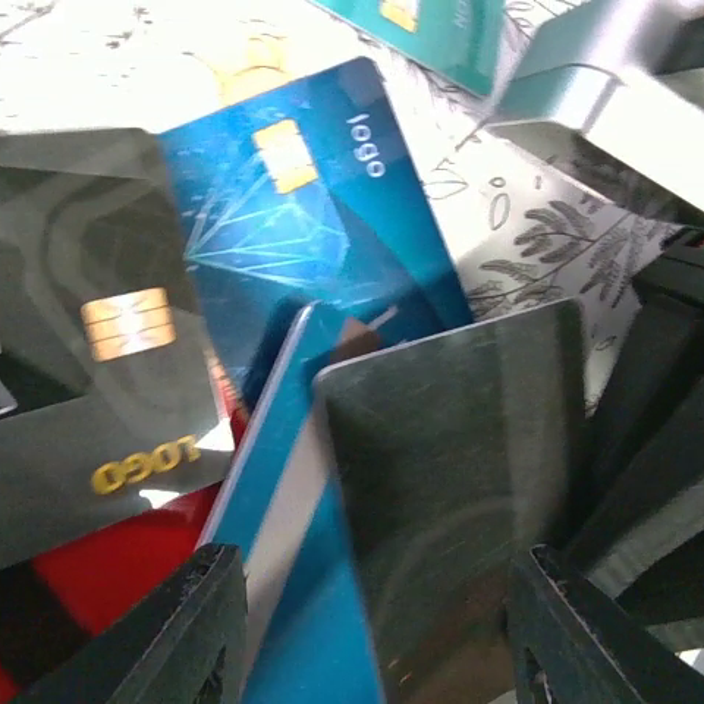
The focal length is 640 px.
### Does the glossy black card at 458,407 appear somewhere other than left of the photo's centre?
yes

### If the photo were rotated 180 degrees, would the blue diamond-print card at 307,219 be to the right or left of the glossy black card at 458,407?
right

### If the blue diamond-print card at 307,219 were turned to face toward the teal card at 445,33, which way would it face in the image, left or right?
right

